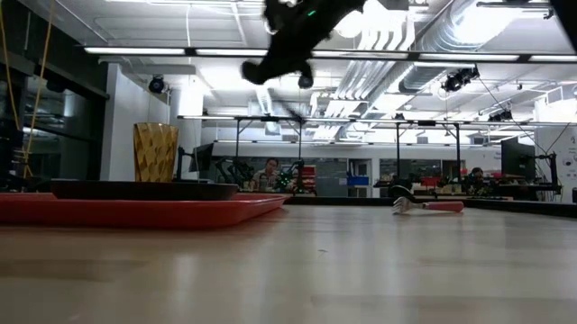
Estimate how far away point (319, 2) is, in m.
0.464
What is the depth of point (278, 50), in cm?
48.3
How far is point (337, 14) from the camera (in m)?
0.471
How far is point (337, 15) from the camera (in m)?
0.472
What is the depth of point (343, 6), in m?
0.468
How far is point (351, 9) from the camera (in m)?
0.482
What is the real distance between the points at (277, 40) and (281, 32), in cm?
1.4
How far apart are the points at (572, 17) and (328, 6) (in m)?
0.332
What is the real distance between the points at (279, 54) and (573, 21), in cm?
41.1
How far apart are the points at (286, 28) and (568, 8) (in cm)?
38.5
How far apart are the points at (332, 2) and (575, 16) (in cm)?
32.8
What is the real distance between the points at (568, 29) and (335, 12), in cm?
32.6
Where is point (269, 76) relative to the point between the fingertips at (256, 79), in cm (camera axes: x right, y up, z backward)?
2.2, 0.5, 0.4
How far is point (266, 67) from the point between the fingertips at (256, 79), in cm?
2.7
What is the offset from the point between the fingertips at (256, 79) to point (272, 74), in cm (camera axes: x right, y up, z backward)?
2.8, 0.8, 0.4
